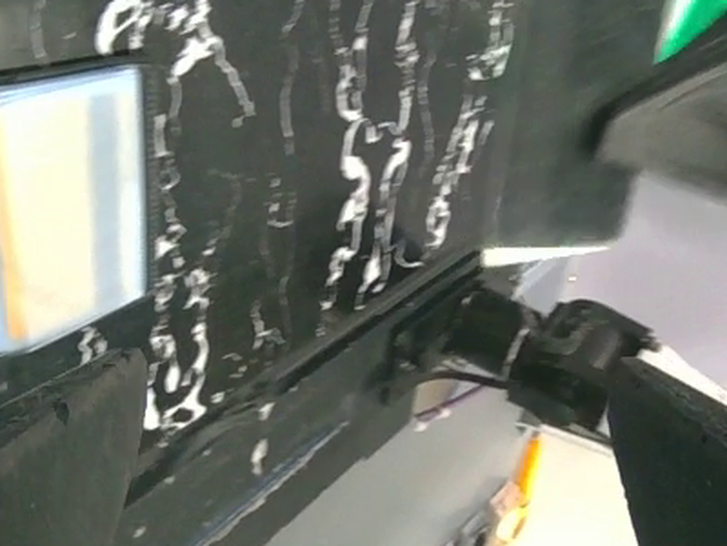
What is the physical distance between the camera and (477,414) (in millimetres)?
806

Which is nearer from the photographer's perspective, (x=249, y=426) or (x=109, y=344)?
(x=109, y=344)

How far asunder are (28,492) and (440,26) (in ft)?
1.310

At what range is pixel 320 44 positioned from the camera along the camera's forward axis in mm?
373

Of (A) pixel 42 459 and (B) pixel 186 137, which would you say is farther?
(B) pixel 186 137

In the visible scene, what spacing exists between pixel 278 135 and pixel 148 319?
0.342ft

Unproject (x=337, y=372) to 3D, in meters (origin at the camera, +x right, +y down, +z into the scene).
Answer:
(-0.017, 0.065, 0.520)

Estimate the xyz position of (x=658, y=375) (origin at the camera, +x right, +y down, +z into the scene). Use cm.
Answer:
(4.8, 1.7, 12.5)

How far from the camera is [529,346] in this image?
0.581 m

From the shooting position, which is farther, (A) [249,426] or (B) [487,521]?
(B) [487,521]

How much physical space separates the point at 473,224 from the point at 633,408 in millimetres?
477

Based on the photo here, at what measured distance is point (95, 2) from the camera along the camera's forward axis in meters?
0.268

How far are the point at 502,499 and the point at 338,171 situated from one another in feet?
2.351

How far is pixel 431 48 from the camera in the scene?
1.490 feet

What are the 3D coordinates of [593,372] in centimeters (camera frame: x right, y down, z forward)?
(16.2, 6.9, 54.7)

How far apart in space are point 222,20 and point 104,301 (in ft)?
0.396

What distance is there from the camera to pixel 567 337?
565 millimetres

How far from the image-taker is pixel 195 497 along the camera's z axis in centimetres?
44.1

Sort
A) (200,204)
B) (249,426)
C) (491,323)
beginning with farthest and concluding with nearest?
(491,323) → (249,426) → (200,204)

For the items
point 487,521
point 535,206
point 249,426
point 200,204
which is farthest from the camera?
point 487,521

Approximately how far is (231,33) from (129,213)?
8.5 cm

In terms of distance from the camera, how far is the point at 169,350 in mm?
373

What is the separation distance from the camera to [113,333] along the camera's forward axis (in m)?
0.338
